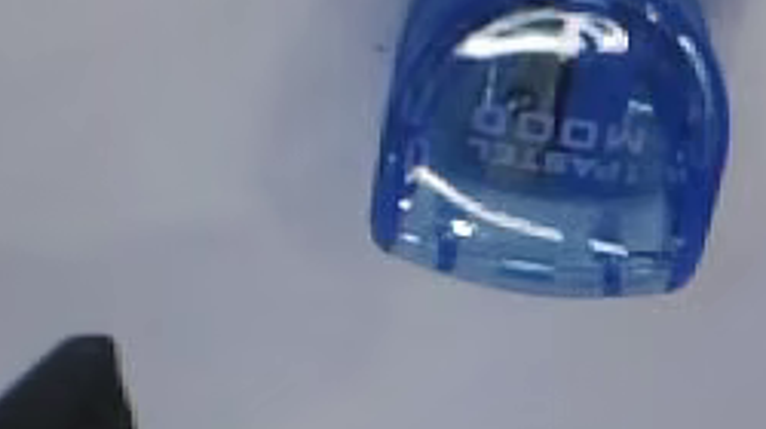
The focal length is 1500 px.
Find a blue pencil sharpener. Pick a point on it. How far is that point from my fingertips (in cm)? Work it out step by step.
Where the fingertips would meet: pixel (497, 373), depth ≈ 12.1 cm
Blue pencil sharpener: pixel (556, 124), depth ≈ 15.4 cm
Forward = object depth − fingertip depth = 15.4 − 12.1 = 3.3 cm
Right of the fingertips ≈ 0.6 cm
Down from the fingertips ≈ -1.9 cm
Distance = √(forward² + right² + down²) = √(3.3² + 0.6² + (-1.9)²) = 3.9 cm
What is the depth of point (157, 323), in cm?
18.3
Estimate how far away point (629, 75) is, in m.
0.153
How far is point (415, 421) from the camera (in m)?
0.189
